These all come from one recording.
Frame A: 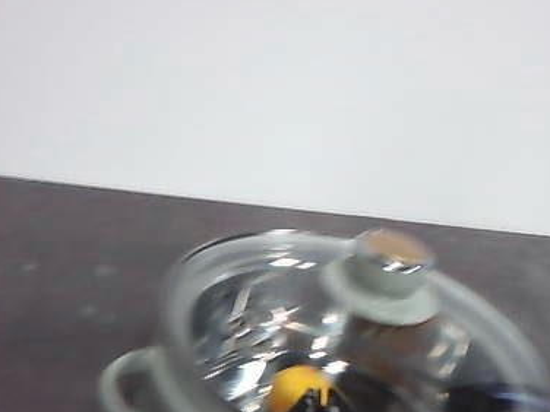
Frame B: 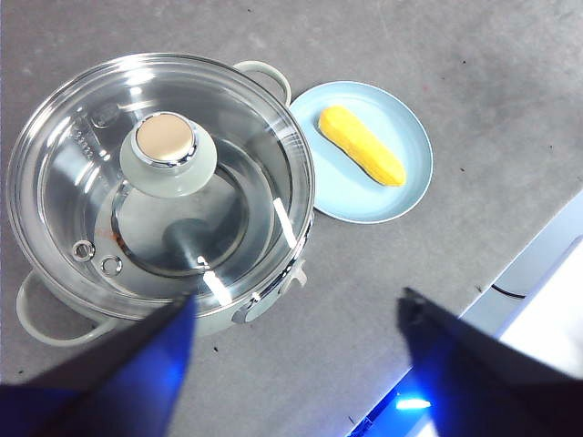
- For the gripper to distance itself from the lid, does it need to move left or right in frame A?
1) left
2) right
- 1
